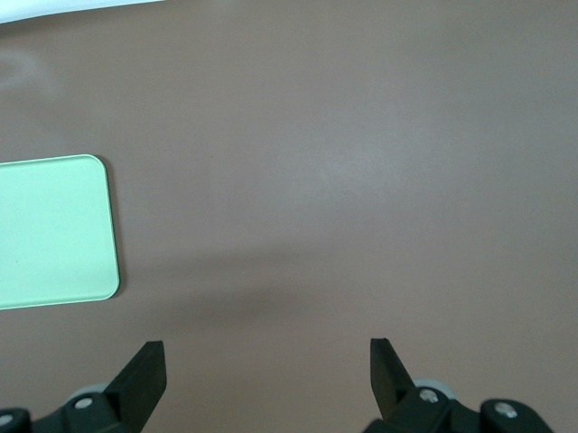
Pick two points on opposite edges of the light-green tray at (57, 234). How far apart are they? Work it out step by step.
Actual span ≈ 26.7 cm
Edge pixels: (46, 159), (60, 303)
Span in pixels = √((60 - 46)² + (303 - 159)²) = 145 px
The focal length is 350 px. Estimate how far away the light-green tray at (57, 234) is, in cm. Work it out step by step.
Distance = focal length · actual span / span in pixels = 350 · 26.7 / 145 = 64.4 cm
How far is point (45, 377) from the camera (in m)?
0.651
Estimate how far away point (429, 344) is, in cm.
62.9
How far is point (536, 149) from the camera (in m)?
0.610
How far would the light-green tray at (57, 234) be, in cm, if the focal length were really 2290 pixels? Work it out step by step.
Distance = focal length · actual span / span in pixels = 2290 · 26.7 / 145 = 421.7 cm
